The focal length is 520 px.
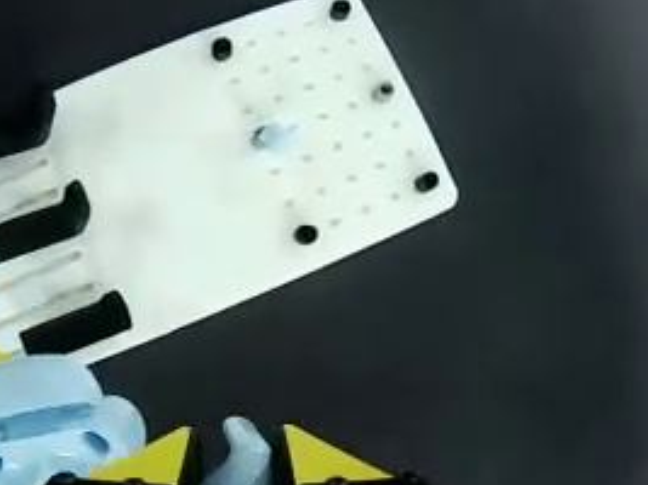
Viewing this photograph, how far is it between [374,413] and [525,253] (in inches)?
5.57

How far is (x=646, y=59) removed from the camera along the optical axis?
0.369m

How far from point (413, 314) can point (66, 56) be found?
10.46 inches

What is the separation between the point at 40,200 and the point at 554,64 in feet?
1.190

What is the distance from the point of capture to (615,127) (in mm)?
350

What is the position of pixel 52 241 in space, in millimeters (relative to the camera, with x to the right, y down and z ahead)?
(-142, -1, 244)

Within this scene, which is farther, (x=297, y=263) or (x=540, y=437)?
(x=540, y=437)

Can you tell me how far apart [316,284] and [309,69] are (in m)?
0.129

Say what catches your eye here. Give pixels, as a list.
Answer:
- small light blue earbud (234, 478)
- open case (30, 425)

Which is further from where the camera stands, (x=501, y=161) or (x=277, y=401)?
(x=501, y=161)

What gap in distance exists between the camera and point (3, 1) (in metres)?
0.270

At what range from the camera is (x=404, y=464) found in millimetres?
294

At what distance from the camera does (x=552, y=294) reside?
32.4 centimetres

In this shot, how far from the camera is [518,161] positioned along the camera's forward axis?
1.072ft

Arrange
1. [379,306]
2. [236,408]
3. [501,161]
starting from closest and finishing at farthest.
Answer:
[236,408], [379,306], [501,161]

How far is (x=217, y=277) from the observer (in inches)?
10.89

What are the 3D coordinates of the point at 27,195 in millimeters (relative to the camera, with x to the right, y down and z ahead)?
(-168, -28, 258)

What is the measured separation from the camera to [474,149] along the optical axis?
0.321 m
